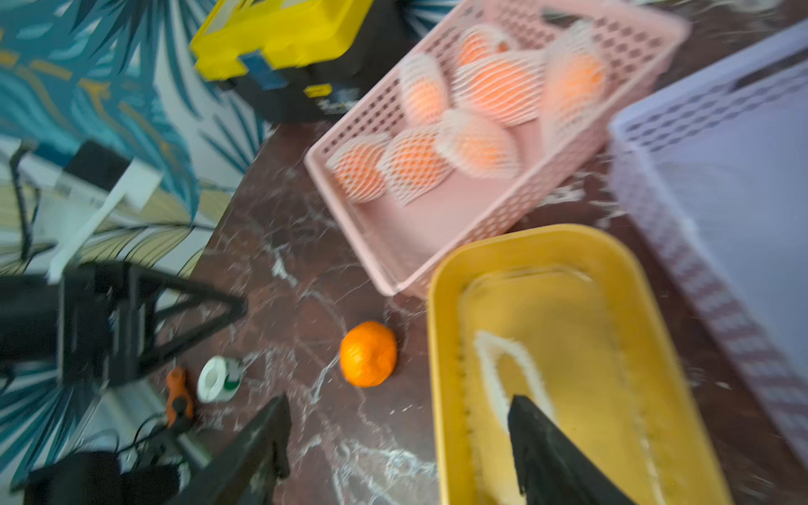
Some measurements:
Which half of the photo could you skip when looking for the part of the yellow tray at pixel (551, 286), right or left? Left.
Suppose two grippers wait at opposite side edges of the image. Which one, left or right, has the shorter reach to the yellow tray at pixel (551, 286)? Right.
